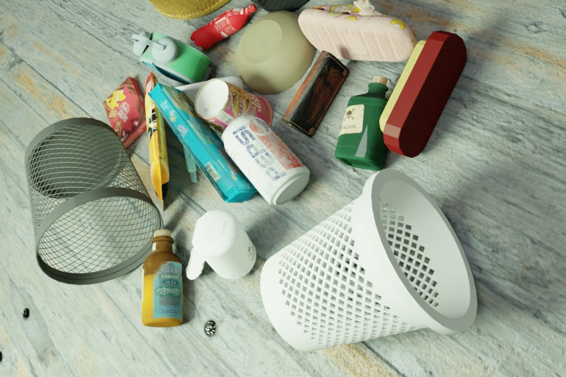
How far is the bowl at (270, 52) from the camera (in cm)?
103.5
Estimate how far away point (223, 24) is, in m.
1.109
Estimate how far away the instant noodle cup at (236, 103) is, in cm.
100.6
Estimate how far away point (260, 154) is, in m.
0.892
